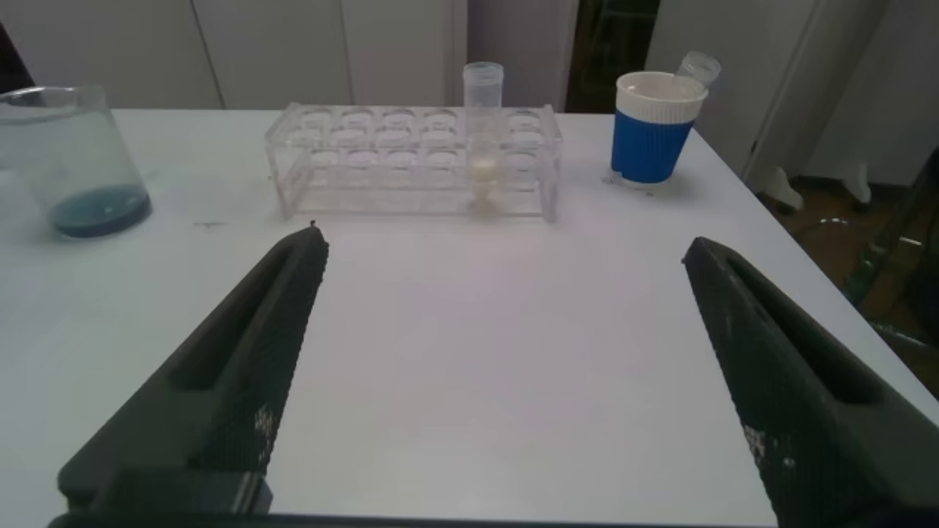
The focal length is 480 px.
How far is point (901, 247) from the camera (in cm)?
148.6
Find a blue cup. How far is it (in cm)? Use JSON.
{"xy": [660, 97], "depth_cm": 43.6}
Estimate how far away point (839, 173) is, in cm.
180.2
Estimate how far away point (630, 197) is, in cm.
44.5
